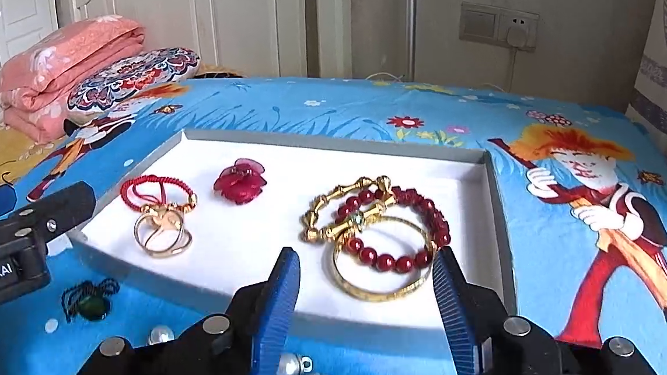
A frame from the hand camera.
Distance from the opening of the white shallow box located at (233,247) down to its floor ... 1.1 inches
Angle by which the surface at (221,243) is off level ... 1 deg
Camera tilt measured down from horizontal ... 35 deg
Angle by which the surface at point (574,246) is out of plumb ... 90 deg
